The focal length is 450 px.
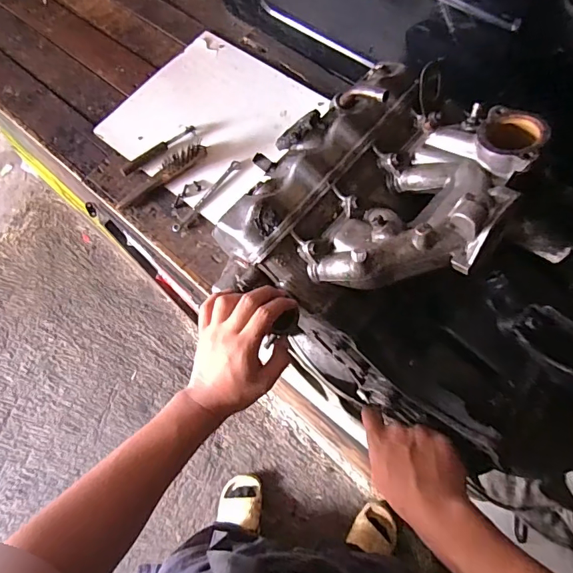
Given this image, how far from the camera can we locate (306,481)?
128.3cm

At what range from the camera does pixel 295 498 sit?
1.271 metres

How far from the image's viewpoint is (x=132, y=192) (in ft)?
2.744

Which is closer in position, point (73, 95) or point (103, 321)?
point (73, 95)

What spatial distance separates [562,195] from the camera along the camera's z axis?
1.751 feet

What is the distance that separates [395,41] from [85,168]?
2.235 feet

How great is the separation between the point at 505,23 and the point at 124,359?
1.262 m

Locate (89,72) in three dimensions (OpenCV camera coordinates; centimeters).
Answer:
(-44.3, -48.4, 94.1)

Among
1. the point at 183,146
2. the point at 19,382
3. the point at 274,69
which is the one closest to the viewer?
the point at 183,146

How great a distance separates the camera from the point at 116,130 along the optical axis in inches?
35.17

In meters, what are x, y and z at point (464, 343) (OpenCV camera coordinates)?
(0.198, 0.062, 0.534)

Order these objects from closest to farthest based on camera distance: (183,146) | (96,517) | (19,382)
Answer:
(96,517)
(183,146)
(19,382)

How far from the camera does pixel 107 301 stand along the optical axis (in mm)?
1445

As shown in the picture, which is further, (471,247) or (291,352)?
(291,352)

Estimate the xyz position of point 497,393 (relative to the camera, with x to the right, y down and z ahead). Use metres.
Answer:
(0.223, 0.112, 0.515)

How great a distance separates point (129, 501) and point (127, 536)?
29 millimetres

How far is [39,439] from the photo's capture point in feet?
4.283

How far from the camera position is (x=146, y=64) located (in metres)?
0.951

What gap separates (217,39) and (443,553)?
0.996 m

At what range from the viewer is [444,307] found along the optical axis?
1.773ft

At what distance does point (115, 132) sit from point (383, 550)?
45.06 inches

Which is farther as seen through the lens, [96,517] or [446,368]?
[446,368]

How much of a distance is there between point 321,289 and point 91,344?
1131mm
